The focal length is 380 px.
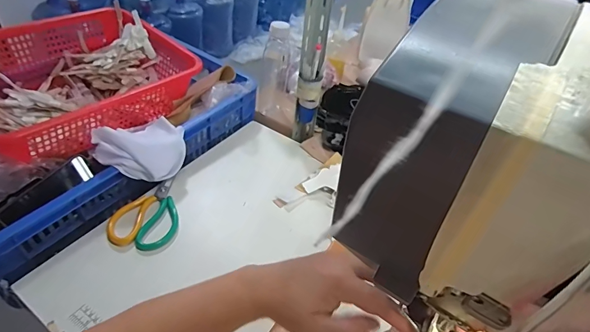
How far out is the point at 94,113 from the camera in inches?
24.15

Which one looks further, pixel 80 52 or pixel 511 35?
pixel 80 52

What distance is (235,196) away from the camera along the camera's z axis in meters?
0.65

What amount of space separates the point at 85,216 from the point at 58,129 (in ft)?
0.48

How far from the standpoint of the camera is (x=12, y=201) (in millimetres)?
551

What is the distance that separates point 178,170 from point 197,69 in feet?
0.74

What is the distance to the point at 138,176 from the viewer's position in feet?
2.01

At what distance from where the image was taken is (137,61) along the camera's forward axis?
0.80 meters

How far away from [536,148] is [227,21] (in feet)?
8.02

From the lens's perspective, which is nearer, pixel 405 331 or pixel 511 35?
pixel 511 35

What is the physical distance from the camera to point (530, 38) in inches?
5.80

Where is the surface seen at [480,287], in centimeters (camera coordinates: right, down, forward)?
(8.6, 5.7, 18.0)

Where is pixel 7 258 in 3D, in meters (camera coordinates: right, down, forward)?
(-0.403, 0.130, 0.497)

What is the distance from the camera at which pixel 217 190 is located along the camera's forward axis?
25.76 inches

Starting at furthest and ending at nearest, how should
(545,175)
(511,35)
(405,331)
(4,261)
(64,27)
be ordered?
(64,27) → (4,261) → (405,331) → (511,35) → (545,175)

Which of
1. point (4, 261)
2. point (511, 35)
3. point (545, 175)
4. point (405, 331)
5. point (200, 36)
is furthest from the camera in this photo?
point (200, 36)

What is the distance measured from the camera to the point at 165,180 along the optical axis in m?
0.64

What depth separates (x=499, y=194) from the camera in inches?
5.55

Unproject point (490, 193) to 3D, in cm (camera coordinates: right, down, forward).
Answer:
(7.1, 1.0, 14.3)

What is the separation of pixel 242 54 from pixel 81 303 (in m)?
2.25

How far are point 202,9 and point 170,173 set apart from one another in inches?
70.08

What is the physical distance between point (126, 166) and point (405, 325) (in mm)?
478

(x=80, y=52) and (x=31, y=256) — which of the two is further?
(x=80, y=52)
